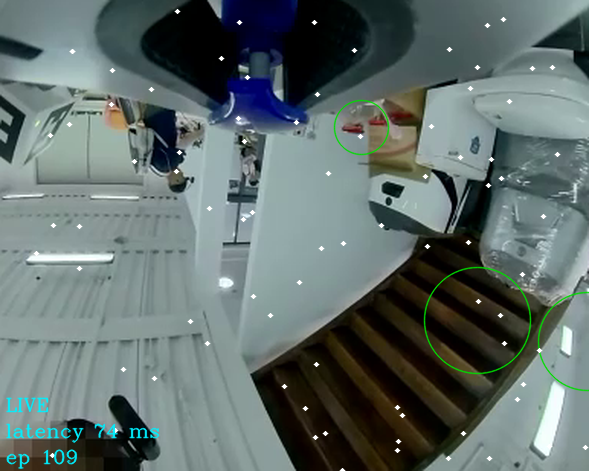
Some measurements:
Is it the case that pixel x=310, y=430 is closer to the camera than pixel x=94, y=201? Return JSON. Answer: {"answer": true}
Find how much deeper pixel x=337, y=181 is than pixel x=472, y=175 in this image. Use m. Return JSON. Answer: {"answer_m": 0.59}
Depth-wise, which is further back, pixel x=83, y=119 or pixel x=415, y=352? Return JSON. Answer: {"answer": "pixel x=83, y=119"}
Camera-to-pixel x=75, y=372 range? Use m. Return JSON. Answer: {"answer_m": 1.25}
